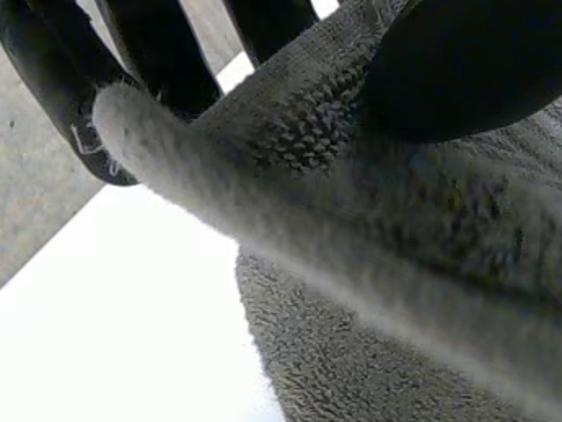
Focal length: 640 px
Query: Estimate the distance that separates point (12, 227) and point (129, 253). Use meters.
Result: Approximately 0.199 m.
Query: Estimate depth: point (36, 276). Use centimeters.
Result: Its depth is about 56.1 cm.
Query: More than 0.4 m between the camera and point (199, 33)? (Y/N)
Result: Y
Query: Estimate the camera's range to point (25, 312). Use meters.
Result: Somewhere near 0.509 m.
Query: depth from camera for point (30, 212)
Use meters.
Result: Close to 0.605 m.
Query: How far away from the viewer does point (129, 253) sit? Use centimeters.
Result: Approximately 46.0 cm.
